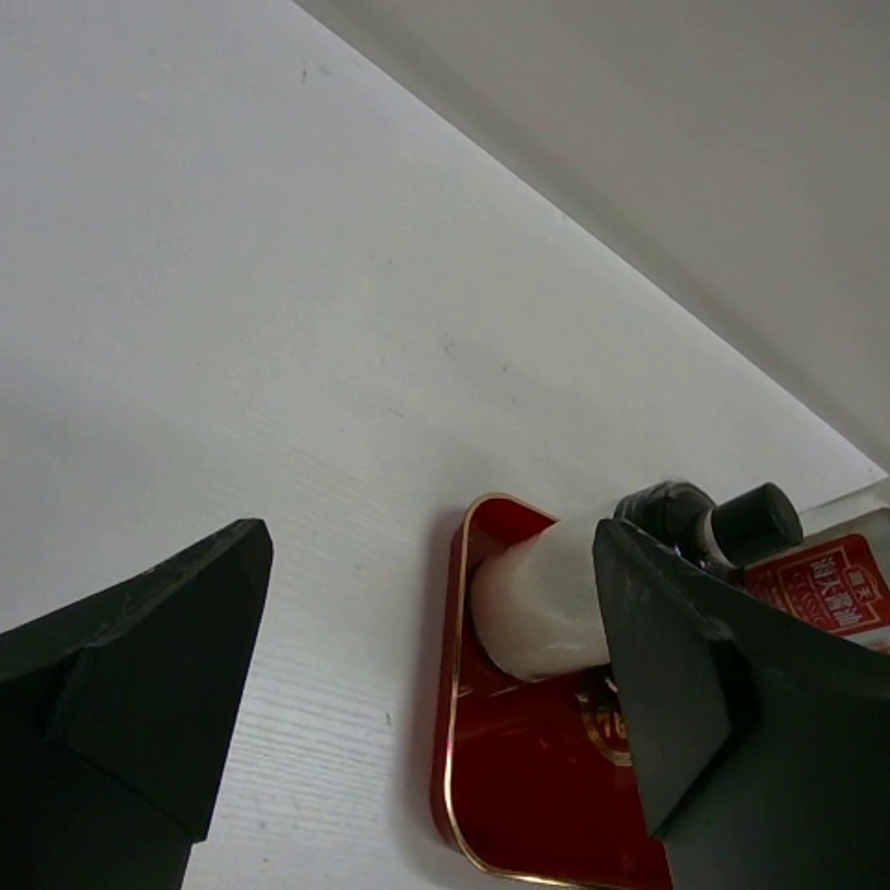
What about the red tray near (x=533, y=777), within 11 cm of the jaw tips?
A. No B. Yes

A. No

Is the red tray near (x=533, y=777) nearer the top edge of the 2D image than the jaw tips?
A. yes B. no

B. no

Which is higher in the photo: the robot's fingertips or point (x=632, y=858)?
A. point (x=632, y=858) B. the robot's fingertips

B. the robot's fingertips

